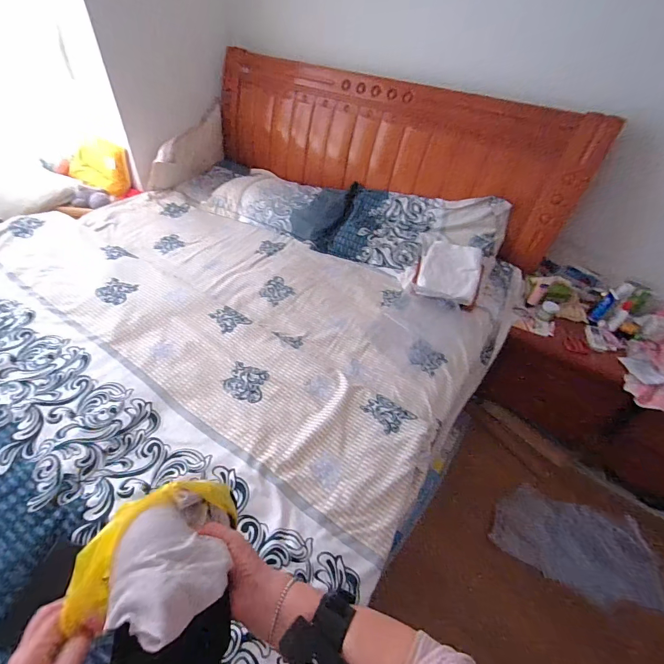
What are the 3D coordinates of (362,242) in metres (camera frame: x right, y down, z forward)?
(0.139, -0.424, 1.665)

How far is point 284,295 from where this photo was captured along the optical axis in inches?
54.98

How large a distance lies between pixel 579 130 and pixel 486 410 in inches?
51.50

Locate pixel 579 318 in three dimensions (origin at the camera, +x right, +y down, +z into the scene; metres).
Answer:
(1.058, -0.060, 1.570)

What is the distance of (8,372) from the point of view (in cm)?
94.6

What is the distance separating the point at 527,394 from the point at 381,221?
3.620 ft

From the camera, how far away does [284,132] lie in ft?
6.61

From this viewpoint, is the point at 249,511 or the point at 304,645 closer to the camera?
the point at 304,645

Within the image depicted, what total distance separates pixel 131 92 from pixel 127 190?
482 millimetres

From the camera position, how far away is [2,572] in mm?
637

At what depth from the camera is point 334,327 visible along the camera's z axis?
4.327 ft

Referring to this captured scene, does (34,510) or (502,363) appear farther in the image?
(502,363)

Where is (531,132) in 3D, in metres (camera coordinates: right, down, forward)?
(0.738, -0.745, 1.359)

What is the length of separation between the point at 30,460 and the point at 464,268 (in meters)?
1.54

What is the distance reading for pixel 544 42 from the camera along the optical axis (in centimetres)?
180.1

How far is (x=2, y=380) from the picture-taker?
0.93 meters

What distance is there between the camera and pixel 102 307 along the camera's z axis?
116.0 centimetres

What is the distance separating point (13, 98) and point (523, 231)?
2.63 metres

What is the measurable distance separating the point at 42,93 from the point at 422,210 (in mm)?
2070

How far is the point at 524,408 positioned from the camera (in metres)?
1.78

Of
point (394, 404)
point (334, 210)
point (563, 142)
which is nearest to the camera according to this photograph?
point (394, 404)

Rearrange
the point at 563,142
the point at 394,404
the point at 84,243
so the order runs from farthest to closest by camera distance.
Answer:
the point at 84,243
the point at 563,142
the point at 394,404

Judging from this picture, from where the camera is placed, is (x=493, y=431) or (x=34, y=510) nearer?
(x=34, y=510)
